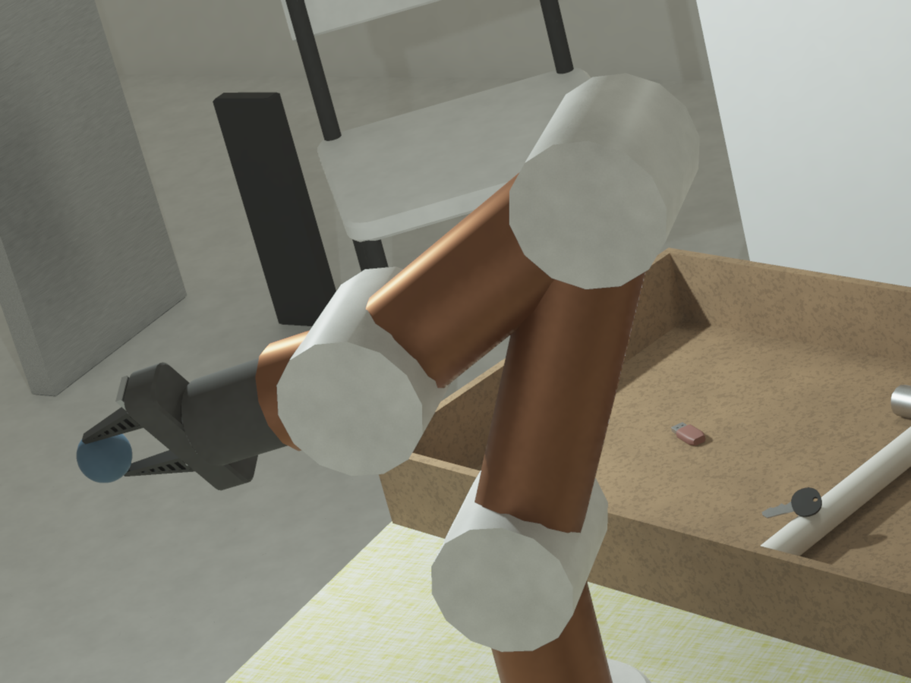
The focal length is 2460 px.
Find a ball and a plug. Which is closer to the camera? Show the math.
Ball: at (105, 458), depth ≈ 174.0 cm
Plug: at (688, 434), depth ≈ 212.4 cm
Compare the depths: 174.0 < 212.4
Closer: ball
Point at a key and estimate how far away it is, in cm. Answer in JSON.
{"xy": [798, 505], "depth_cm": 192.6}
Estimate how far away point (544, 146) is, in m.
1.50
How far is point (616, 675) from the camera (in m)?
1.77
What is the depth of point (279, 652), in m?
1.98
